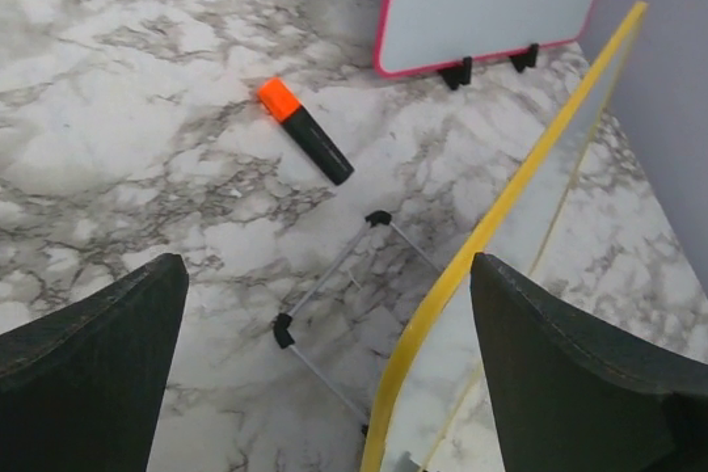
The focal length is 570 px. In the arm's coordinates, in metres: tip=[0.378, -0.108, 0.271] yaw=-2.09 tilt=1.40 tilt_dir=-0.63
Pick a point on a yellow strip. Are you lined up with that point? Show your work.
Yellow strip: at (439, 295)
Going straight down, the gripper lands at: (109, 398)
Error right in the picture ≈ 0.043 m
Error up in the picture ≈ 0.000 m
Picture right, in the arm's axes = (cos(yaw), sin(yaw)) = (cos(-2.09), sin(-2.09)) = (-0.496, -0.868)
Picture up, in the arm's axes = (-sin(yaw), cos(yaw)) = (0.868, -0.496)
Move = error right · picture right + error up · picture up = 0.043 · (-0.496, -0.868) + 0.000 · (0.868, -0.496) = (-0.021, -0.037) m
Target = tip + move = (0.378, -0.108) + (-0.021, -0.037) = (0.357, -0.145) m
Length of the move = √((-0.021)² + (-0.037)²) = 0.043 m
Lined up (within 0.02 m)? 0.043 ≥ 0.02, so no
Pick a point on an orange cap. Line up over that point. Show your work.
Orange cap: at (273, 95)
Going straight down, the gripper lands at: (109, 398)
Error right in the picture ≈ 0.078 m
Error up in the picture ≈ 0.242 m
Picture right, in the arm's axes = (cos(yaw), sin(yaw)) = (cos(-2.09), sin(-2.09)) = (-0.496, -0.868)
Picture up, in the arm's axes = (-sin(yaw), cos(yaw)) = (0.868, -0.496)
Move = error right · picture right + error up · picture up = 0.078 · (-0.496, -0.868) + 0.242 · (0.868, -0.496) = (0.171, -0.188) m
Target = tip + move = (0.378, -0.108) + (0.171, -0.188) = (0.549, -0.296) m
Length of the move = √(0.171² + (-0.188)²) = 0.254 m
Lined up to begin with (within 0.02 m)? 0.254 ≥ 0.02, so no
